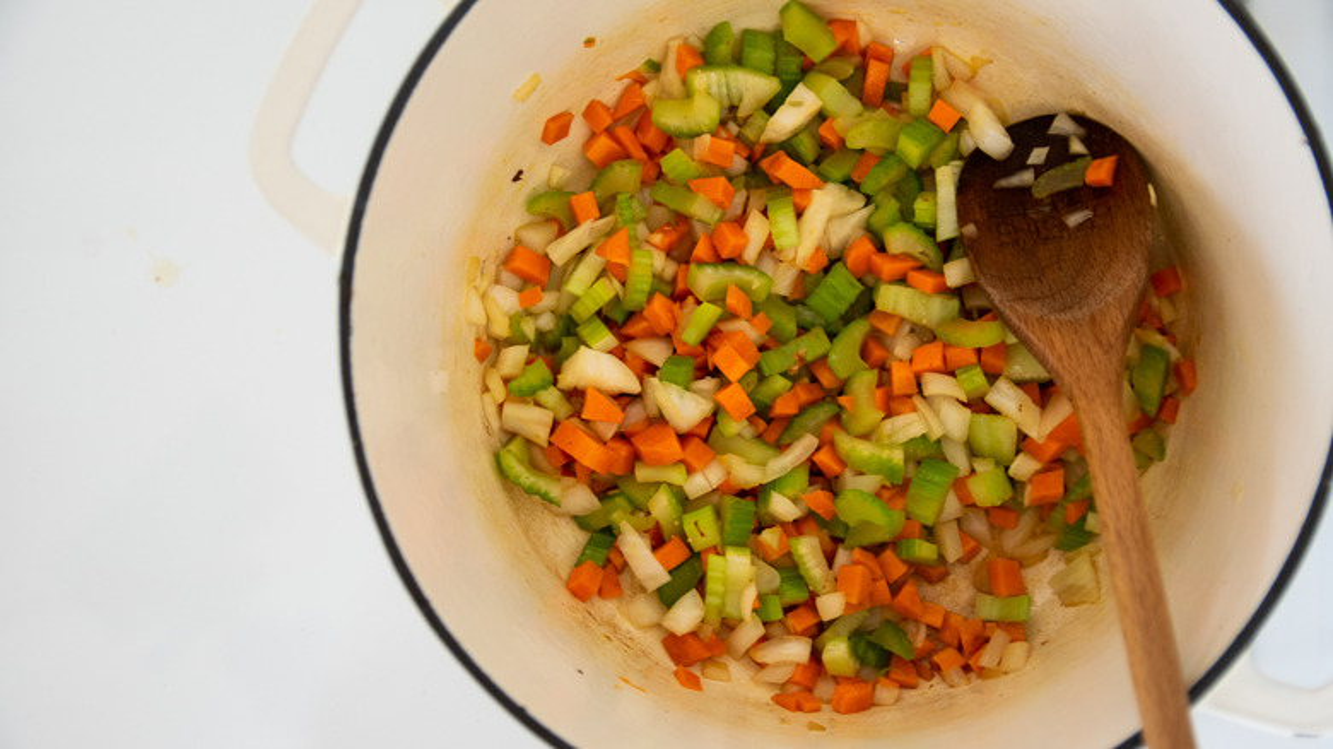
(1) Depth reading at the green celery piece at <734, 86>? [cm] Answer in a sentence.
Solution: The green celery piece at <734, 86> sits 39.8 centimetres from the camera.
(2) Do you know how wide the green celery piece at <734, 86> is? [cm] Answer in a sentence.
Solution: In reality, the green celery piece at <734, 86> is 1.2 centimetres wide.
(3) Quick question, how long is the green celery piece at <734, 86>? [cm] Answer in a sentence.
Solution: A ruler laid along the green celery piece at <734, 86> would read about 2.7 centimetres.
